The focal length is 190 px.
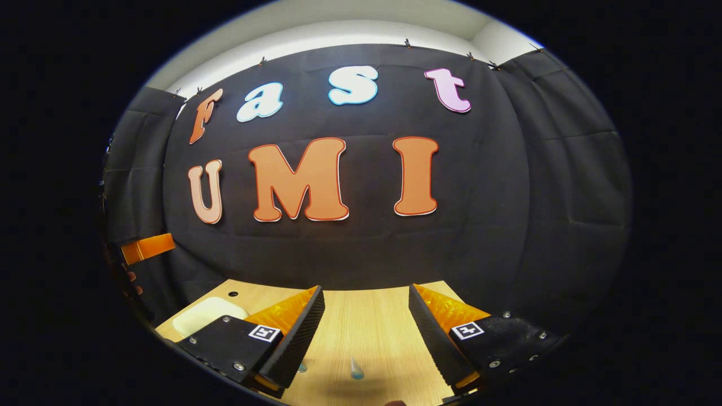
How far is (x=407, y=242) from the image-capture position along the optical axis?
0.596m

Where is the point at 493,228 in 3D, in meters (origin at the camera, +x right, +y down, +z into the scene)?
(0.531, 0.092, 0.574)

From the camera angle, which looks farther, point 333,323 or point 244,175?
point 244,175

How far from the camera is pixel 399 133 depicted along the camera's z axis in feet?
1.748

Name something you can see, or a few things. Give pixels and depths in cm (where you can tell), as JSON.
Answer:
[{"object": "suitcase", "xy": [206, 316]}, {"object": "table", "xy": [366, 321], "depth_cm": 44.7}, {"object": "black wall", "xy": [507, 226], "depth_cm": 53.7}]

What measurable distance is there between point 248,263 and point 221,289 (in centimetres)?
26.5

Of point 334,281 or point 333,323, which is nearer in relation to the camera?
point 333,323

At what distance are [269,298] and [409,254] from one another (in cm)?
58.3

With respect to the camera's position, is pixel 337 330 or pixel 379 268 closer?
pixel 337 330

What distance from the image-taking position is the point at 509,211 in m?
0.532

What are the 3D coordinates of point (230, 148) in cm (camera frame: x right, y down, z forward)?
(-49.3, -25.9, 51.8)

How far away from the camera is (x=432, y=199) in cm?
57.0

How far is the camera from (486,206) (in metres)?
0.569

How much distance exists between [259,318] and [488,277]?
83.9 cm

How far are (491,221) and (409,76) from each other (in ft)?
2.351

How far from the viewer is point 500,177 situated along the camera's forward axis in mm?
539

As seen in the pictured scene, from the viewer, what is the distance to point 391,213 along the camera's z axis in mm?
574

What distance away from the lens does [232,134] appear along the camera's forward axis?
514mm
